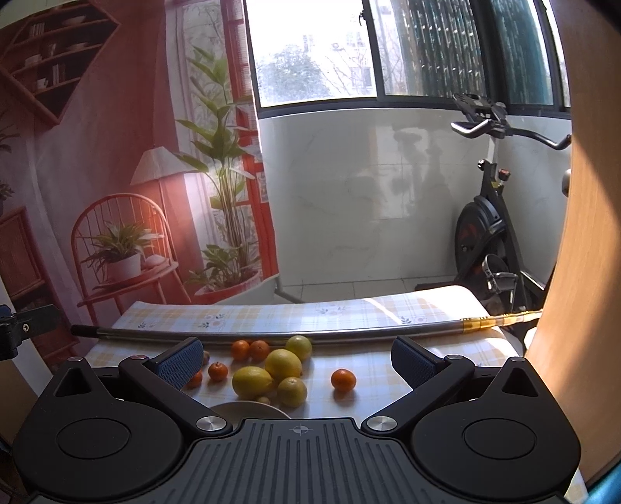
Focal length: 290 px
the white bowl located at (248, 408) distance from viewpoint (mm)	406
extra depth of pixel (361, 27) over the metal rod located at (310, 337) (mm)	626
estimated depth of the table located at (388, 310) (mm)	618
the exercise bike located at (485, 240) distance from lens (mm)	1045
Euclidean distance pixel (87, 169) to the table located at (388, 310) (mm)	1078
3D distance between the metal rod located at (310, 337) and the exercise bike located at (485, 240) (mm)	960
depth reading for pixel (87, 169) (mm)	798
